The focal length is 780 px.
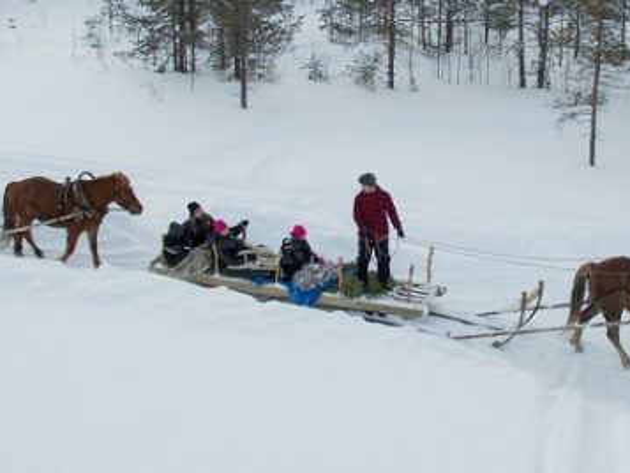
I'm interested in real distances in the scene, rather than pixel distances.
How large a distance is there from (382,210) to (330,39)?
23.6 meters

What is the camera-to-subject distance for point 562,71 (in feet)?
114

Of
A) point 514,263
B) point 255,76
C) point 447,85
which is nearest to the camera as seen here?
point 514,263

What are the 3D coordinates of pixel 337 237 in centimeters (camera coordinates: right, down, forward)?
(40, 2, 1417)

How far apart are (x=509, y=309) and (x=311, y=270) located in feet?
8.35

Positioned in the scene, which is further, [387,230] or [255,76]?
[255,76]

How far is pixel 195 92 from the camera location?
959 inches

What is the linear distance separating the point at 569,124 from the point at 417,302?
1856 centimetres

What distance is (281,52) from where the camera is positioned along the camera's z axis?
92.2 ft

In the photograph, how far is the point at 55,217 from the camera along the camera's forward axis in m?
11.8

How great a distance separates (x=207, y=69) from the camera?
88.5 ft

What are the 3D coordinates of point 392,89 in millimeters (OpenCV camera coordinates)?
(2693, -5183, 27969)

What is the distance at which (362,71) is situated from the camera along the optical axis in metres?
27.6

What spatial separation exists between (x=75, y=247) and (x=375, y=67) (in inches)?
688

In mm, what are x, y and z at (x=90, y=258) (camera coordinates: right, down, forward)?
(-3662, 361, 12513)

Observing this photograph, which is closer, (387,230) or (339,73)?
(387,230)

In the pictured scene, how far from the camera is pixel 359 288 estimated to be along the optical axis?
392 inches

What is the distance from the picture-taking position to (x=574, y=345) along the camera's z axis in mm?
9371

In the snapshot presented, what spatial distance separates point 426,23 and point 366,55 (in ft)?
31.6

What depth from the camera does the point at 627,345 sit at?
32.8ft

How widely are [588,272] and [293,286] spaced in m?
3.47

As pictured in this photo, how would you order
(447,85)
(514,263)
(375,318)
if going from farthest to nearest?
(447,85), (514,263), (375,318)

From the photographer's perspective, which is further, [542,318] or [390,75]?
[390,75]
